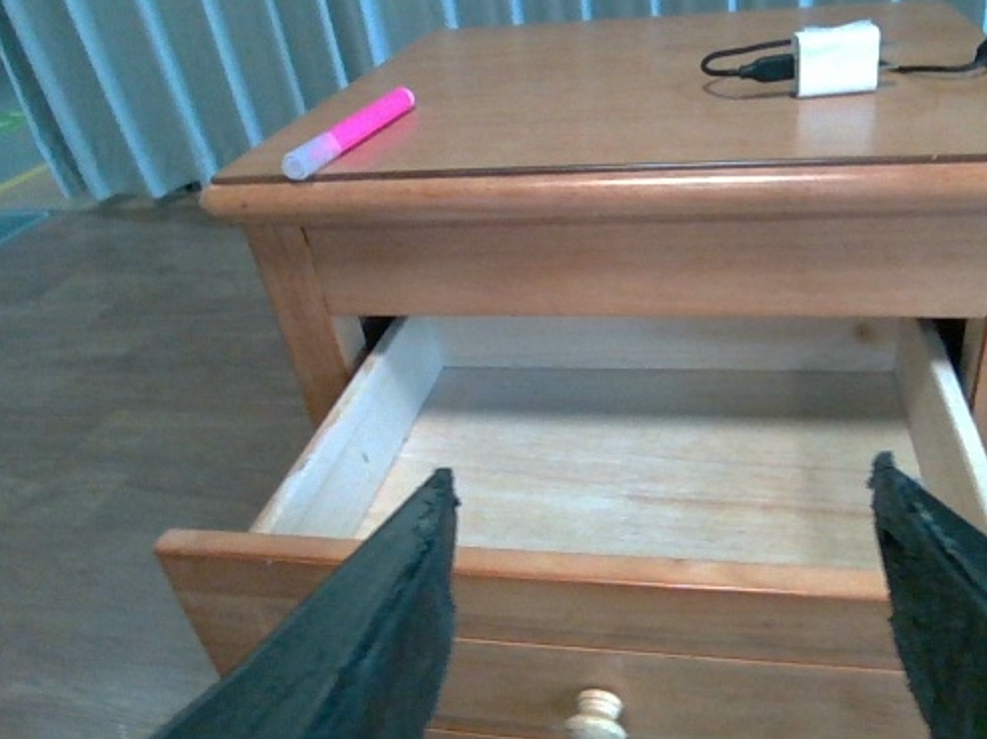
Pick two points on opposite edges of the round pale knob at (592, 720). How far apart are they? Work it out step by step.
Physical size: about 2.1 cm
Edges: (567, 720), (619, 720)
Size in pixels = 619 - 567 = 52 px
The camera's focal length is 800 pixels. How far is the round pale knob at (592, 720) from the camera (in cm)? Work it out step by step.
Depth = focal length * physical size / size in pixels = 800 * 2.1 / 52 = 32.3 cm
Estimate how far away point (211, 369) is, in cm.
123.5
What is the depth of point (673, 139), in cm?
43.2
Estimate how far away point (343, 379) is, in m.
0.509
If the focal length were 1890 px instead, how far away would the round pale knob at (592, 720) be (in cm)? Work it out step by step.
Depth = focal length * physical size / size in pixels = 1890 * 2.1 / 52 = 76.3 cm
